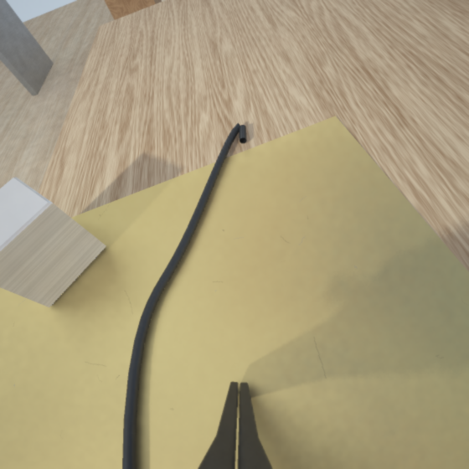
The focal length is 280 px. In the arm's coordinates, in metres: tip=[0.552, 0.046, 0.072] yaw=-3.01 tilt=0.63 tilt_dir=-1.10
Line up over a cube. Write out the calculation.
Cube: at (40, 245)
Going straight down, the gripper lands at: (240, 390)
Gap right in the picture ≈ -0.126 m
Gap up in the picture ≈ 0.075 m
Picture right, in the arm's axes = (cos(yaw), sin(yaw)) = (cos(-3.01), sin(-3.01)) = (-0.991, -0.131)
Picture up, in the arm's axes = (-sin(yaw), cos(yaw)) = (0.131, -0.991)
Move = gap right × picture right + gap up × picture up = -0.126 × (-0.991, -0.131) + 0.075 × (0.131, -0.991) = (0.135, -0.058) m
Target = tip + move = (0.552, 0.046) + (0.135, -0.058) = (0.687, -0.012) m
Length of the move = √(0.135² + (-0.058)²) = 0.147 m
Lined up to begin with (within 0.02 m)? 0.147 ≥ 0.02, so no
